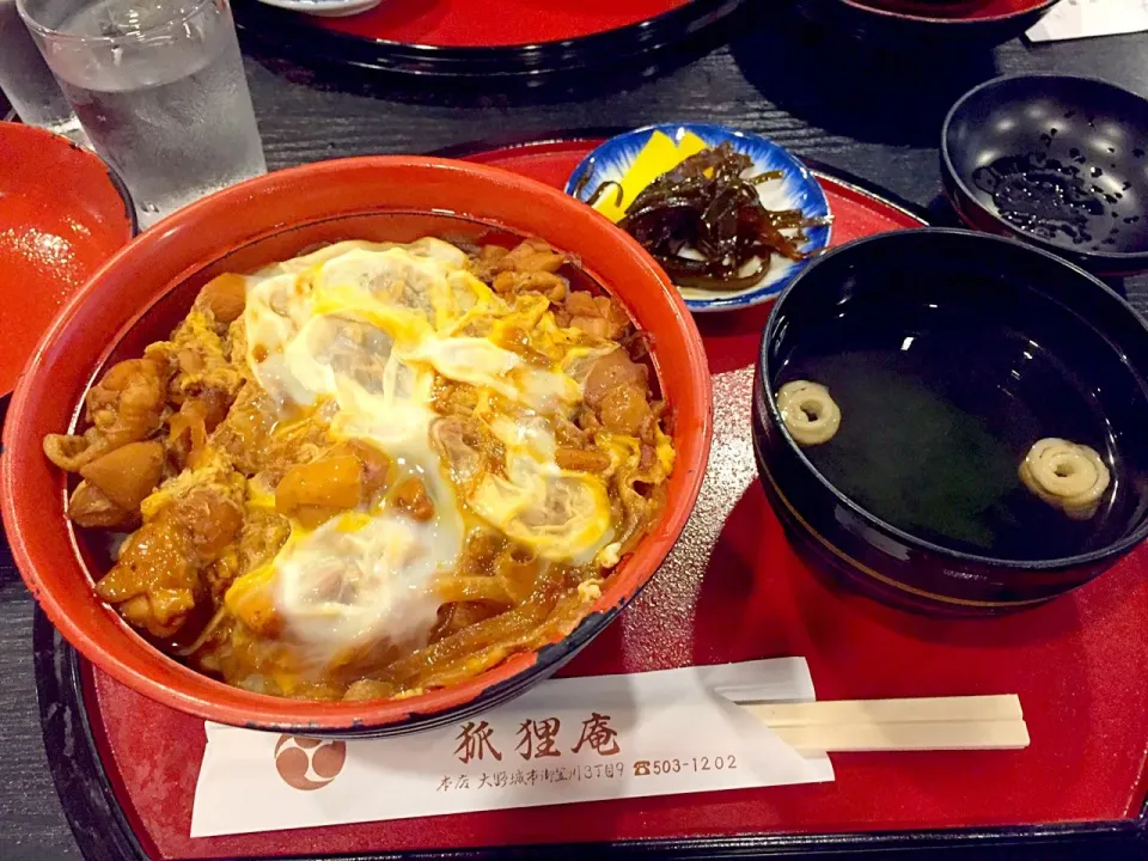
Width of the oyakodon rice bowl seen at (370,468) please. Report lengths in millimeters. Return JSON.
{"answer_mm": 142}
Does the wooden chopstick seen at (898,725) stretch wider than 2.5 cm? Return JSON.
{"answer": false}
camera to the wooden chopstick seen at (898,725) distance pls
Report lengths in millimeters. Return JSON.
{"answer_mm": 252}
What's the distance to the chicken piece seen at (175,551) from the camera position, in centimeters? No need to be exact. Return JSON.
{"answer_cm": 23}
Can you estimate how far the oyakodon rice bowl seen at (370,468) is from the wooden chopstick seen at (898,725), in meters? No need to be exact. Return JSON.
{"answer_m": 0.14}
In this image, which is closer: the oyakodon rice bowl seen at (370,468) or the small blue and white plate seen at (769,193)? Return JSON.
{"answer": "oyakodon rice bowl"}
